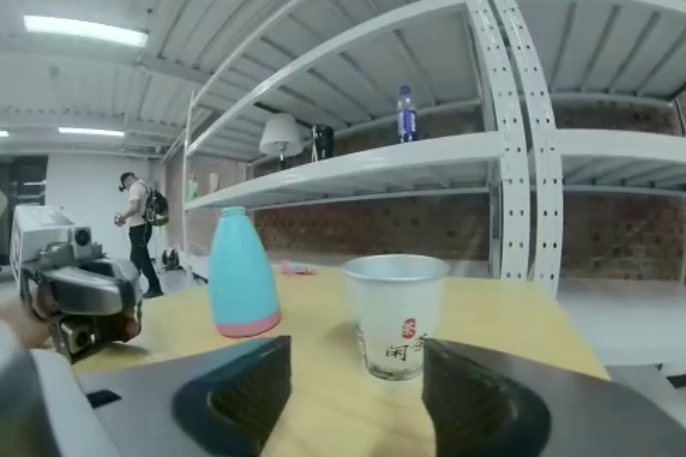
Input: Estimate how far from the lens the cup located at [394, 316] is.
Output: 12.5 centimetres
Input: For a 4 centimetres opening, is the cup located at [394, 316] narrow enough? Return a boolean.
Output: false
